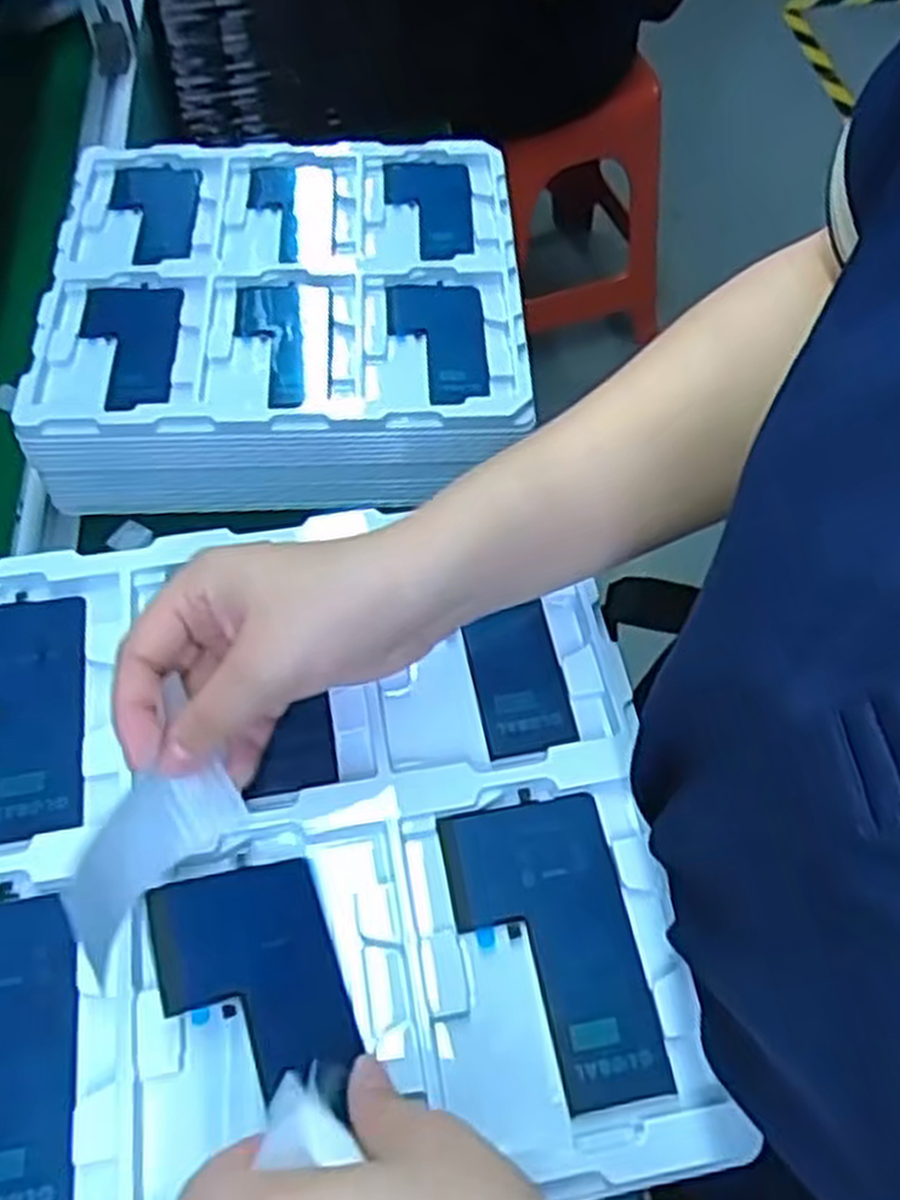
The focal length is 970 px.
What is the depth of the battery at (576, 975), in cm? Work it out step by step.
Edge pixels: (510, 807), (598, 1112)
Real span ~ 11.9 cm
Span in pixels = sqrt((598 - 510)**2 + (1112 - 807)**2) = 317 px
Distance = focal length * real span / span in pixels = 970 * 11.9 / 317 = 36.4 cm
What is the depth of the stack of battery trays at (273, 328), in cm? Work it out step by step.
Edge pixels: (15, 395), (535, 395)
Real span ~ 37.6 cm
Span in pixels = 535 - 15 = 520 px
Distance = focal length * real span / span in pixels = 970 * 37.6 / 520 = 70.1 cm
